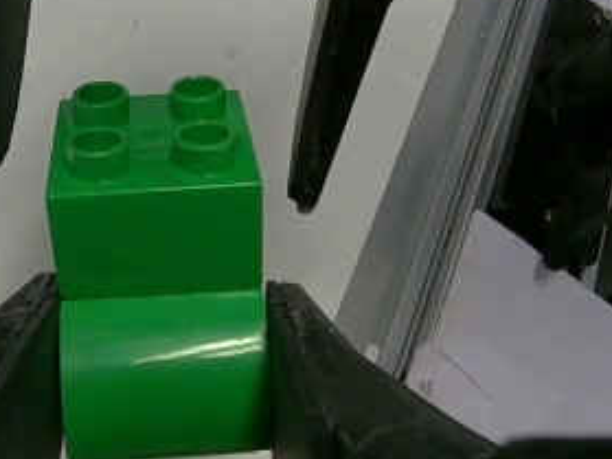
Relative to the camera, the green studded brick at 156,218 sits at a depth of 127 millimeters.
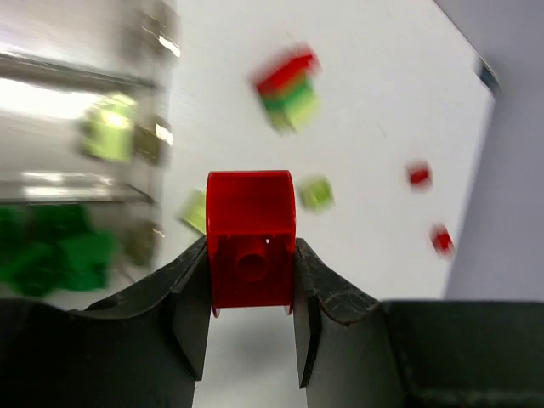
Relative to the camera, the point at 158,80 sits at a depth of 283 millimeters.
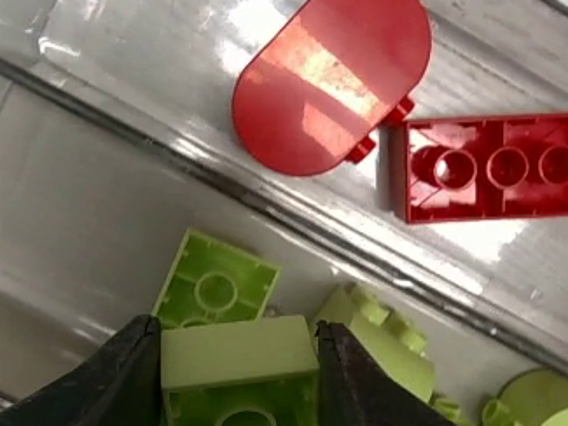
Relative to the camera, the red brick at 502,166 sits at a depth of 216 millimeters.
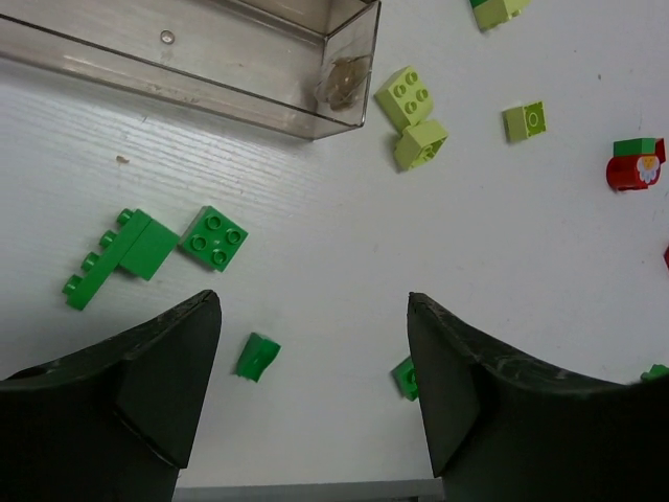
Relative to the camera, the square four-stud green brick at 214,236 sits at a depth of 263 millimeters.
